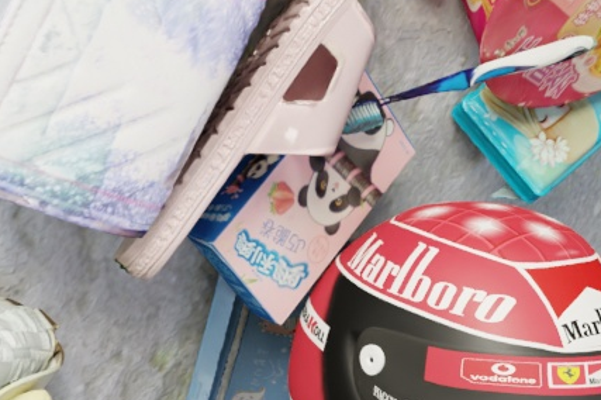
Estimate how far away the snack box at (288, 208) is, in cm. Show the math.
Edge pixels: (393, 115), (251, 310)
Real size ≈ 15.3 cm
Apparent size = sqrt((393 - 251)^2 + (310 - 115)^2) = 241 px
Focal length ≈ 1290 px
Depth = focal length * real size / apparent size = 1290 * 15.3 / 241 = 81.9 cm
